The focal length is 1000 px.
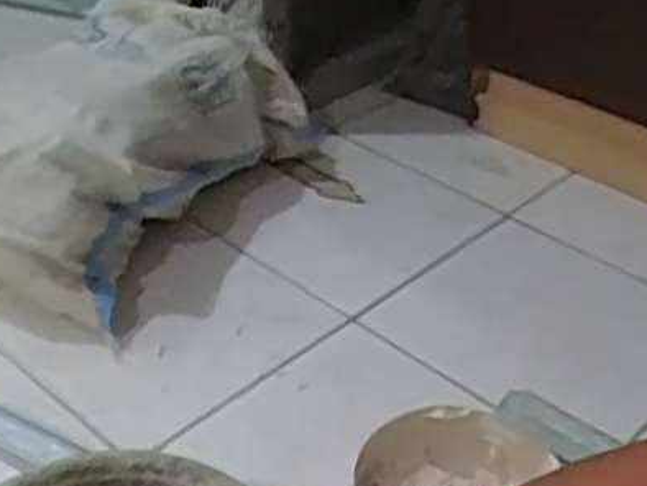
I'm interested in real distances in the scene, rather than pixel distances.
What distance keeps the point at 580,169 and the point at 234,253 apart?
18.56 inches

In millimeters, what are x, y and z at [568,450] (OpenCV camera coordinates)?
(201, 170, 836)

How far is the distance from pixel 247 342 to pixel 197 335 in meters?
0.050

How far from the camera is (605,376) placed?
1.044 metres

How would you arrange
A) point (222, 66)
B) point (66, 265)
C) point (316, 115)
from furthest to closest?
point (316, 115)
point (222, 66)
point (66, 265)

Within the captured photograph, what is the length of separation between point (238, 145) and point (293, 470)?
416 millimetres

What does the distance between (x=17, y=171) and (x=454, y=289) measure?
462mm

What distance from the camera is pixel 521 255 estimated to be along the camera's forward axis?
1.135 metres

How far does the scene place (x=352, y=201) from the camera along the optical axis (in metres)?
1.210

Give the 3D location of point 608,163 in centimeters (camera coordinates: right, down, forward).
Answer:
(34.7, -9.7, 124.2)

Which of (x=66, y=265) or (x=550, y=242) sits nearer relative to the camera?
(x=66, y=265)

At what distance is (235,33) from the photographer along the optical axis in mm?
1157

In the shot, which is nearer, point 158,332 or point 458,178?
point 158,332

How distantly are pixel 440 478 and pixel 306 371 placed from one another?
17.6 centimetres

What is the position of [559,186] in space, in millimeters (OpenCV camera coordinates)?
(294, -71, 1268)

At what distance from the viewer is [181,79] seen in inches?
41.66

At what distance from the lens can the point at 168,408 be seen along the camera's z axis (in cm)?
92.4

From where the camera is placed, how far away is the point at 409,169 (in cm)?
124.8

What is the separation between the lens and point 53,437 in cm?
85.0

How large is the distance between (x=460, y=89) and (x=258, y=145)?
32.7cm

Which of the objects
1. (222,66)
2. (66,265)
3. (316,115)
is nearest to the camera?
(66,265)

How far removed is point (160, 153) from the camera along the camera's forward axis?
1.039 meters
